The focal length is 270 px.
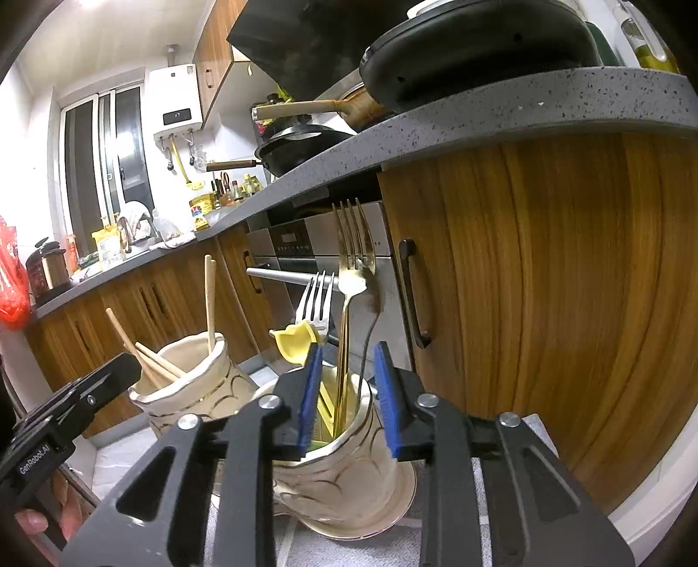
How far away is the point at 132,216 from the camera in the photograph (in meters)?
1.115

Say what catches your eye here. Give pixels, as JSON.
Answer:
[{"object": "gold fork", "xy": [354, 262]}, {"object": "silver fork", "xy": [316, 301]}]

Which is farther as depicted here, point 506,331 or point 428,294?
point 428,294

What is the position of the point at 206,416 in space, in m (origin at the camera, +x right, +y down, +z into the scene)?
(-0.081, 0.076, 0.128)

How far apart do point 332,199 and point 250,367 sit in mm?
1076

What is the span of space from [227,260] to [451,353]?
108.0cm

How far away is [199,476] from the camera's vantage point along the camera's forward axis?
5.1 cm

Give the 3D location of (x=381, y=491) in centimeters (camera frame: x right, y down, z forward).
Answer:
(2.1, 12.1, 12.4)

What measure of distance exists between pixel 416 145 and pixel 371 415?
0.233 meters

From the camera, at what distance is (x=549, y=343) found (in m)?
0.215

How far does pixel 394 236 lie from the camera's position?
1.116 ft

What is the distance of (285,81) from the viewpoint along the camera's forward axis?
3.089 feet

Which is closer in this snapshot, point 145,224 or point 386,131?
point 386,131

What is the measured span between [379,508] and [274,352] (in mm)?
1022

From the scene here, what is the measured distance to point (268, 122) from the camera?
1.212m

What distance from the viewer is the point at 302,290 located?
2.001 feet

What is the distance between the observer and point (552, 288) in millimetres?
199

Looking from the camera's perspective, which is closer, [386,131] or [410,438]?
[410,438]
